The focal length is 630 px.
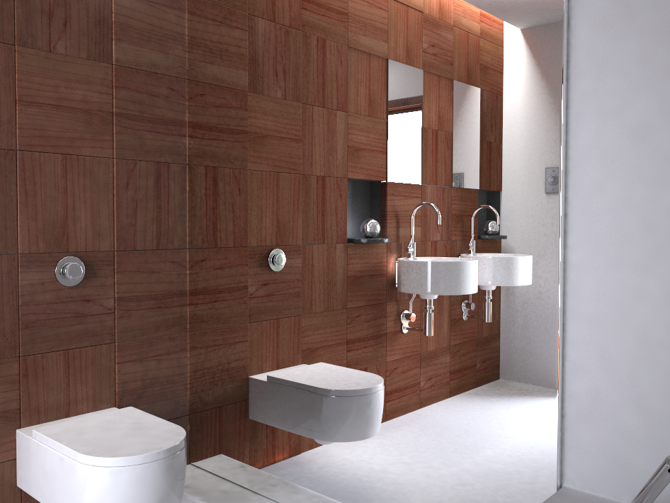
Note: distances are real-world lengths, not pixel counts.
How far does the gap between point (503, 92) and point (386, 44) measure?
392 mm

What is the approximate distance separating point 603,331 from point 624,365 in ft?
0.26

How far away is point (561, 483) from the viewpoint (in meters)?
1.45

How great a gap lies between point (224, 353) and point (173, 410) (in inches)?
12.9

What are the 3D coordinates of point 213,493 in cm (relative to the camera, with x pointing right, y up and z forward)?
(-42, -83, 215)

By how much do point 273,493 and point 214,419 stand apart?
362 mm

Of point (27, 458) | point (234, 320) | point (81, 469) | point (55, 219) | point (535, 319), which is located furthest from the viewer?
point (234, 320)

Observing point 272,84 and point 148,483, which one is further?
point 272,84

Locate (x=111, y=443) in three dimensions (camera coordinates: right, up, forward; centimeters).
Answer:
(-62, -53, 175)

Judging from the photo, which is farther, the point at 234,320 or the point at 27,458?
the point at 234,320

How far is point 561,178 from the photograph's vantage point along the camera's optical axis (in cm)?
140

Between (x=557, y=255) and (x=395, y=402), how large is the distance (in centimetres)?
61

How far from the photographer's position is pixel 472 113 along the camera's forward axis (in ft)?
5.08

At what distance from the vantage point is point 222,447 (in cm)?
226

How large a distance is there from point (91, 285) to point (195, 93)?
79cm

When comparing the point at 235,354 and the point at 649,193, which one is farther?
the point at 235,354

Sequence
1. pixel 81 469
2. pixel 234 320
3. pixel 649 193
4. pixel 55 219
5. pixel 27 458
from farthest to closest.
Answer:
pixel 234 320 → pixel 55 219 → pixel 27 458 → pixel 81 469 → pixel 649 193

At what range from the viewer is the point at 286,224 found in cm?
201

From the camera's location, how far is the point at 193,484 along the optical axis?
7.29 ft

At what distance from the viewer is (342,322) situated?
186 cm

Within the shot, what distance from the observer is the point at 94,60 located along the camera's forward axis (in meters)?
2.08

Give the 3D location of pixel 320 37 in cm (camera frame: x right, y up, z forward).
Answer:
(-4, 64, 188)

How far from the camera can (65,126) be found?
202 centimetres
